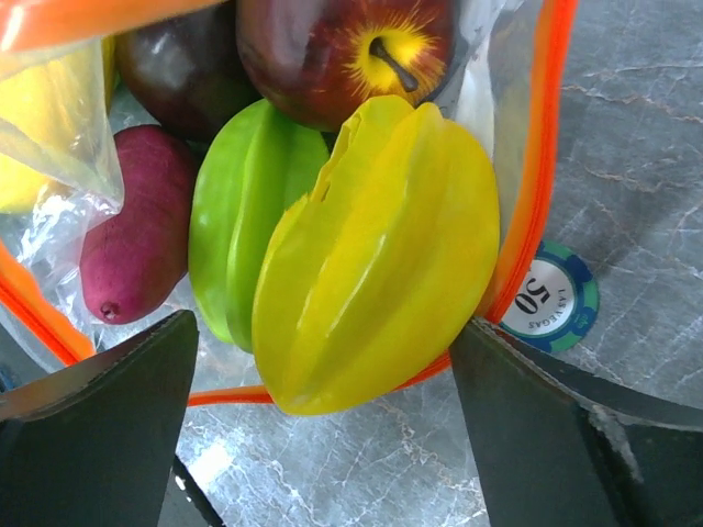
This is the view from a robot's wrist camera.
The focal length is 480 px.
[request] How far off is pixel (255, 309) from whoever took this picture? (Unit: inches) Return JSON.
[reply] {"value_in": 4.7}
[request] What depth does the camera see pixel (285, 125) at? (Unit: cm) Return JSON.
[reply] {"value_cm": 15.5}
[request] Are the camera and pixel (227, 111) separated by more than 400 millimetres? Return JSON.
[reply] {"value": false}
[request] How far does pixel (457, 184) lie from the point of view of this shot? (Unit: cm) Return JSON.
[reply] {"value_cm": 11.9}
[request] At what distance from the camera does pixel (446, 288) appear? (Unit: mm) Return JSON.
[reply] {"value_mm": 119}
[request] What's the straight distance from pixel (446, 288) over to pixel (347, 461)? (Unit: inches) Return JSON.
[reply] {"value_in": 4.0}
